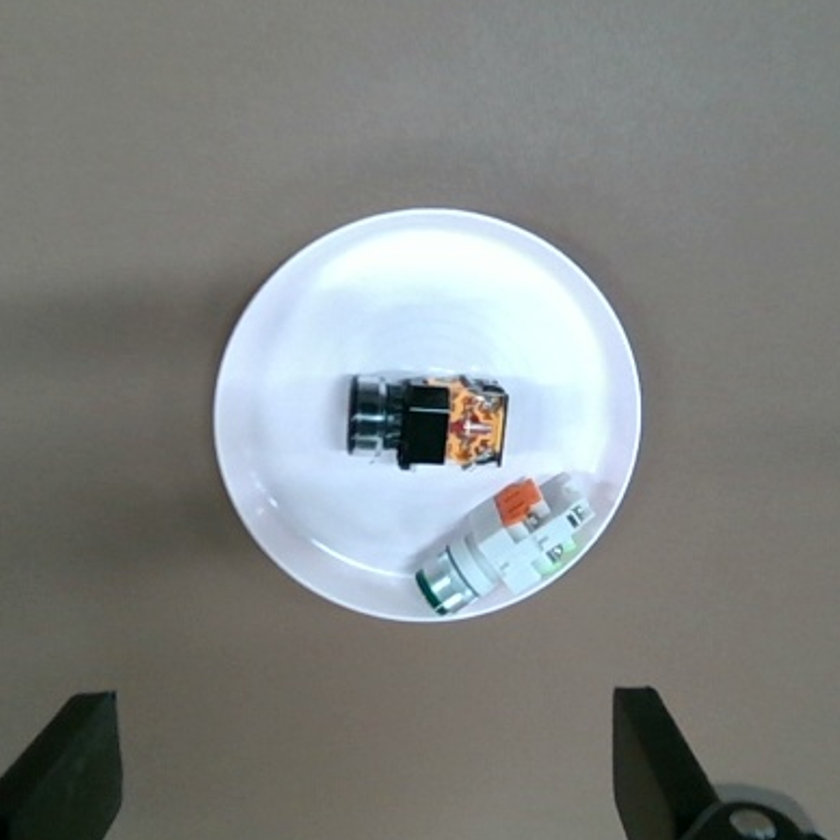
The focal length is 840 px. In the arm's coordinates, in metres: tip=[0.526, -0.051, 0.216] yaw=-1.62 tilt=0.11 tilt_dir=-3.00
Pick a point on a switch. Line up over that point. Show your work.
Switch: pixel (427, 421)
Spot straight below the gripper: (379, 441)
Error right in the picture ≈ 0.021 m
Error up in the picture ≈ 0.008 m
Picture right, in the arm's axes = (cos(yaw), sin(yaw)) = (cos(-1.62), sin(-1.62)) = (-0.049, -0.999)
Picture up, in the arm's axes = (-sin(yaw), cos(yaw)) = (0.999, -0.049)
Move = error right · picture right + error up · picture up = 0.021 · (-0.049, -0.999) + 0.008 · (0.999, -0.049) = (0.007, -0.021) m
Target = tip + move = (0.526, -0.051) + (0.007, -0.021) = (0.533, -0.072) m
Length of the move = √(0.007² + (-0.021)²) = 0.022 m
Lined up before the move (within 0.02 m)? 0.022 ≥ 0.02, so no
